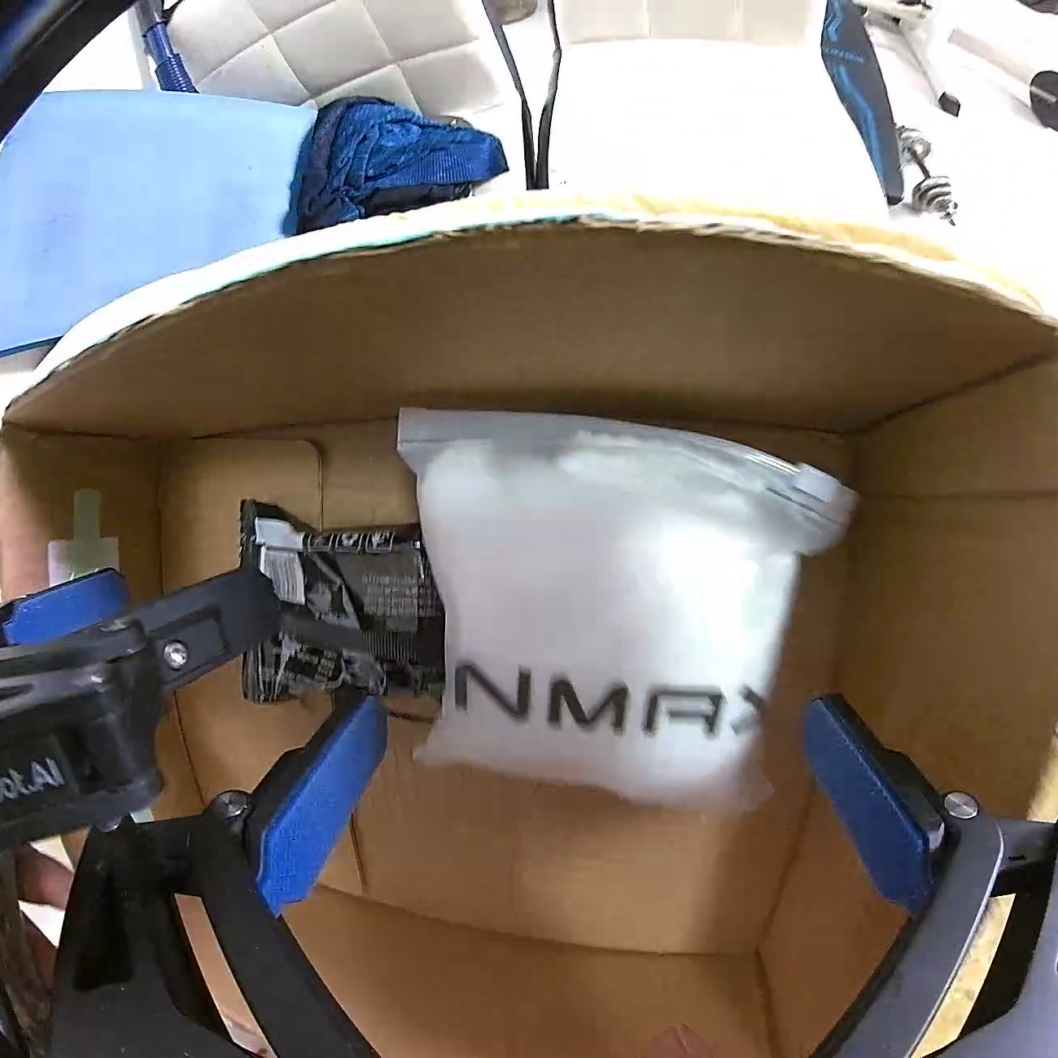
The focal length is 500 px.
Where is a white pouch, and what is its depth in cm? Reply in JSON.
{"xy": [617, 570], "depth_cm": 11.2}
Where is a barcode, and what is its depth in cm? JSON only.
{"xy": [281, 567], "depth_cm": 15.6}
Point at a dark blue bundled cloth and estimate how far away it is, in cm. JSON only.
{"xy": [377, 155], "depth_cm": 39.3}
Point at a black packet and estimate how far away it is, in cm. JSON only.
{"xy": [363, 618], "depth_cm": 15.1}
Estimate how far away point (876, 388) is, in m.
0.106
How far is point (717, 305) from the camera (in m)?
0.078
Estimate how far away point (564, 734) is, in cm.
11.4
